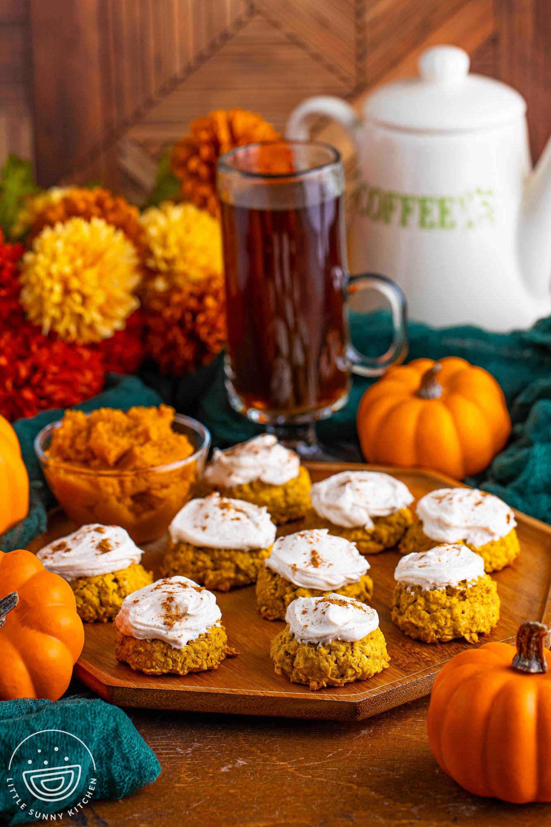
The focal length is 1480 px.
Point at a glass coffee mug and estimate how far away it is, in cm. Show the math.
Position in the image: (291, 289)
Edges: (279, 143), (311, 458)
Span in pixels = sqrt((311 - 279)^2 + (458 - 143)^2) = 317 px
Physical span: about 15.6 cm
Distance = focal length * physical span / span in pixels = 1480 * 15.6 / 317 = 72.8 cm
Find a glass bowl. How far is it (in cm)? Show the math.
Position in the image: (127, 488)
Edges: (52, 491), (199, 478)
Span in pixels = sqrt((199 - 52)^2 + (491 - 478)^2) = 148 px
Physical span: about 6.7 cm
Distance = focal length * physical span / span in pixels = 1480 * 6.7 / 148 = 67.0 cm
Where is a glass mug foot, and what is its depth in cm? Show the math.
Position in the image: (313, 445)
Edges: (266, 428), (362, 460)
Span in pixels = sqrt((362 - 266)^2 + (460 - 428)^2) = 101 px
Physical span: about 5.3 cm
Distance = focal length * physical span / span in pixels = 1480 * 5.3 / 101 = 77.7 cm
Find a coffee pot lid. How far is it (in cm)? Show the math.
Position in the image: (446, 96)
Edges: (368, 98), (522, 96)
Span in pixels = sqrt((522 - 368)^2 + (98 - 96)^2) = 154 px
Physical span: about 8.0 cm
Distance = focal length * physical span / span in pixels = 1480 * 8.0 / 154 = 76.9 cm
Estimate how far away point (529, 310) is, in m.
0.805
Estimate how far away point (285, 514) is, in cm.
69.5
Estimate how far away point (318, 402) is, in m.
0.752
